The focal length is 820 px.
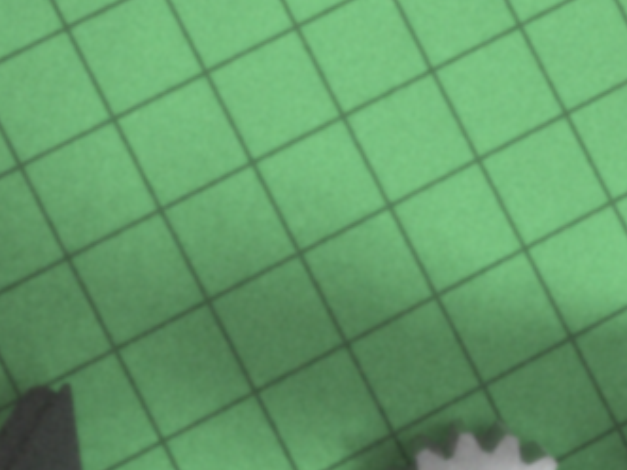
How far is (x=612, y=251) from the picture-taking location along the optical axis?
12.2 cm

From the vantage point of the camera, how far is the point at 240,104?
12.2cm

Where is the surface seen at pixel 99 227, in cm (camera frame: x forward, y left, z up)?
(12.3, 3.1, 0.1)

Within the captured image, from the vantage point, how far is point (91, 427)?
0.125m

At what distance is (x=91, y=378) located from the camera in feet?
0.408

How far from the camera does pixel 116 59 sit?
0.122m

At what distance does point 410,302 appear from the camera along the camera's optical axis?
12.3 centimetres

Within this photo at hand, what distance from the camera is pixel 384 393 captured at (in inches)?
4.87

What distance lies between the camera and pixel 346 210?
4.82 inches

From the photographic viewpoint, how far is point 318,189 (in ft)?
0.402

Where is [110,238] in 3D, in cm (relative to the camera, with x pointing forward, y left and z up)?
(12.3, 3.0, 0.0)
